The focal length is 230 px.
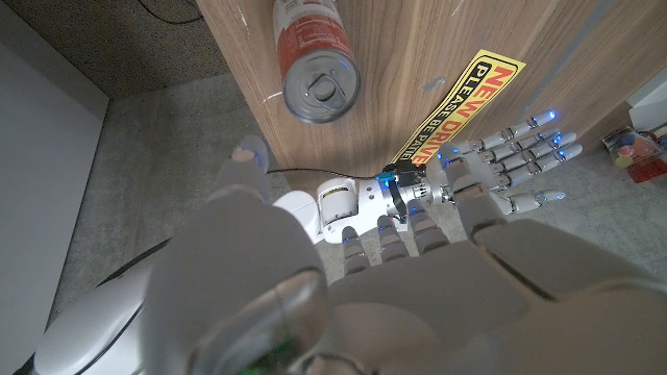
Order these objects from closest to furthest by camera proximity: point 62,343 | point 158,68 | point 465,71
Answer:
point 62,343 < point 465,71 < point 158,68

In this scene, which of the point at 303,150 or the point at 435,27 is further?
the point at 303,150

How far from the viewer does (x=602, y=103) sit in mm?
482

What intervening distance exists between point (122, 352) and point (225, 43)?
0.334 metres

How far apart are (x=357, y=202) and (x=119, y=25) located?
1.236 m

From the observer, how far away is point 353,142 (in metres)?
0.413

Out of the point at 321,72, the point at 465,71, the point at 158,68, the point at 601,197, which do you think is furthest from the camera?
the point at 158,68

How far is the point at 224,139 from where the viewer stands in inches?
39.36

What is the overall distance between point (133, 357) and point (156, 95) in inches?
49.42

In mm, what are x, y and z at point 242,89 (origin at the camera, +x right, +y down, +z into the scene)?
(-114, -125, 285)

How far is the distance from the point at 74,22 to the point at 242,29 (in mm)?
1202

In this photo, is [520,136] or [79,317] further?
[520,136]

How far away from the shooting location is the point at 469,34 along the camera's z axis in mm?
289

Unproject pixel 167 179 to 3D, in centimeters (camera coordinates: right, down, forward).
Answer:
(-67.5, -7.2, 93.2)

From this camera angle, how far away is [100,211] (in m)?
0.887

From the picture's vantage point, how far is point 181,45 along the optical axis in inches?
40.48

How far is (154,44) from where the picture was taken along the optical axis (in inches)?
39.37

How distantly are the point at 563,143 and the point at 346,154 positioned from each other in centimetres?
31.8

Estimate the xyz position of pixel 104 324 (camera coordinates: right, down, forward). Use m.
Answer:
(-0.259, 0.130, 0.261)

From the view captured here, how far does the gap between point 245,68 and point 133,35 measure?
1120 millimetres

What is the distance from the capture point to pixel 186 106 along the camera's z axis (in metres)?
1.093

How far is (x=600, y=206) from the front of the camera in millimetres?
749

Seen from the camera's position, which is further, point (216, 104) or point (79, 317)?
point (216, 104)
